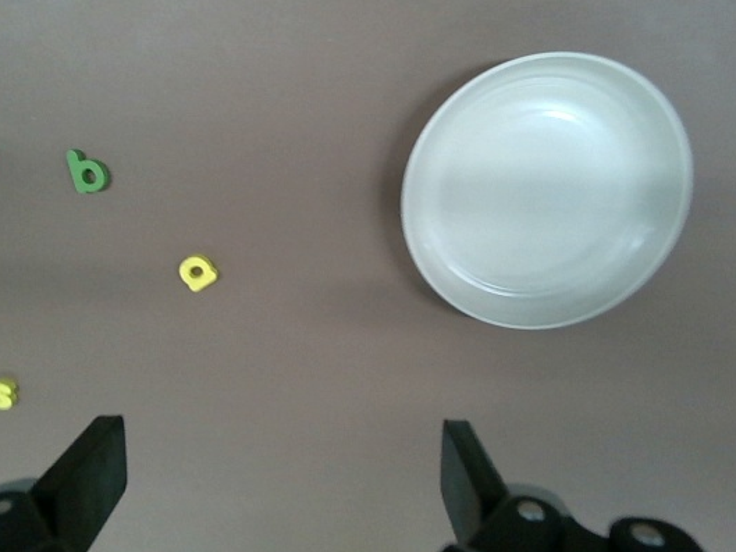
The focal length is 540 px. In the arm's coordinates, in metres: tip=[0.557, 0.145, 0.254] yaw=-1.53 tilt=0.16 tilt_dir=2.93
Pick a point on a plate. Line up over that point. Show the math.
Plate: pixel (547, 192)
Spot straight below the gripper: (319, 224)
Gap right in the picture ≈ 0.168 m
Gap up in the picture ≈ 0.025 m
Picture right, in the arm's axes = (cos(yaw), sin(yaw)) = (cos(-1.53), sin(-1.53)) = (0.041, -0.999)
Picture up, in the arm's axes = (-sin(yaw), cos(yaw)) = (0.999, 0.041)
Move = gap right × picture right + gap up × picture up = 0.168 × (0.041, -0.999) + 0.025 × (0.999, 0.041) = (0.032, -0.167) m
New position = tip + move = (0.557, 0.145) + (0.032, -0.167) = (0.589, -0.022) m
Length of the move = √(0.032² + (-0.167)²) = 0.170 m
Already lined up (within 0.02 m)? 0.170 ≥ 0.02, so no
